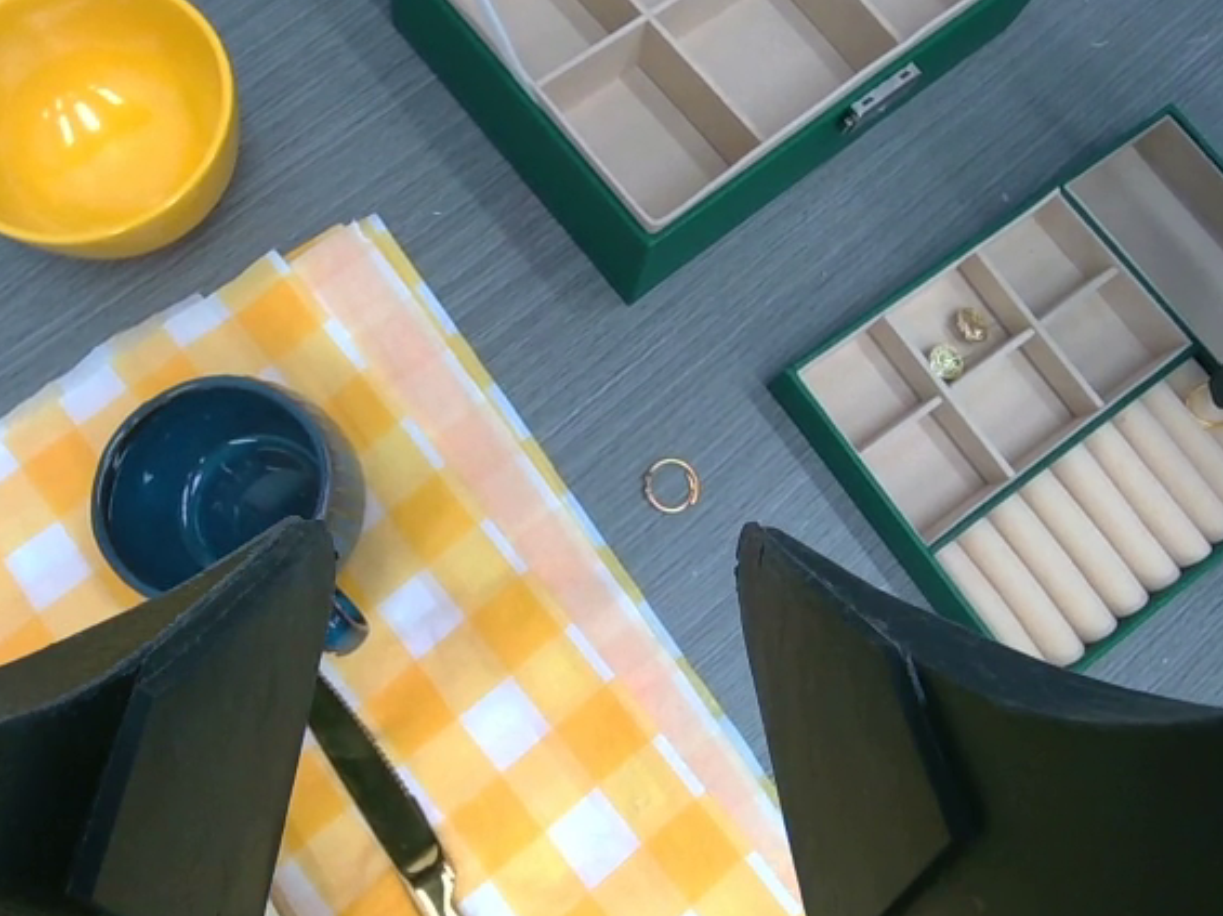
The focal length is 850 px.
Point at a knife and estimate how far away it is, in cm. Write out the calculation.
Pixel: (392, 813)
Opposite edges: (372, 831), (419, 804)
Span in the image = √((419 − 372)² + (831 − 804)²) = 54 px
Real span ≈ 1.9 cm
Distance from the camera = focal length × real span / span in the image = 850 × 1.9 / 54 = 29.9 cm
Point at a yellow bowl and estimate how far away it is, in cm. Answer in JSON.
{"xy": [81, 98], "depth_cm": 34.0}
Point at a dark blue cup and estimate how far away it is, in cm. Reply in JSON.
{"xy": [226, 455], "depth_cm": 33.1}
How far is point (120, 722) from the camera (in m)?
0.075
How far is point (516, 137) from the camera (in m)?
0.344
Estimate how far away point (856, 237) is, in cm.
36.8
